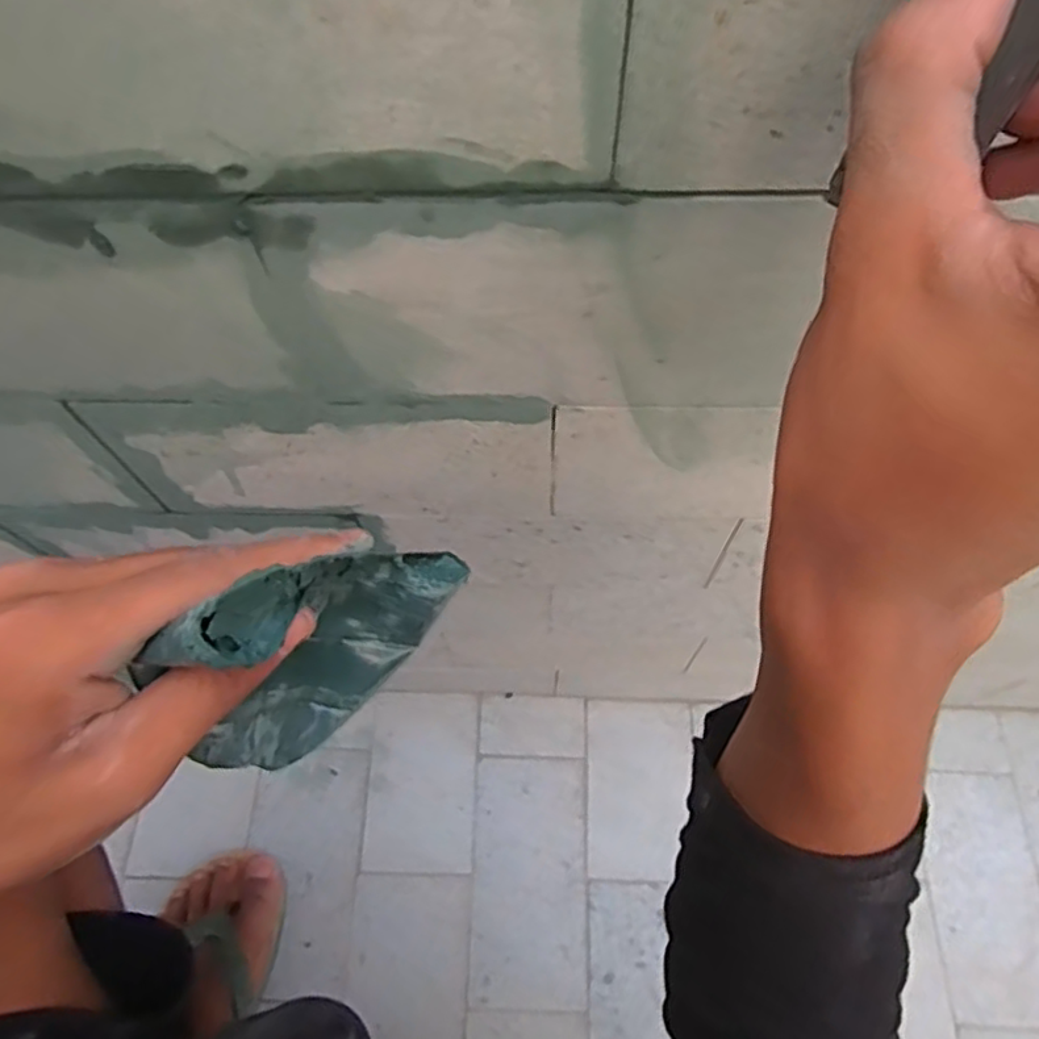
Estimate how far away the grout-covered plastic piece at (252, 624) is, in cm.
22.5
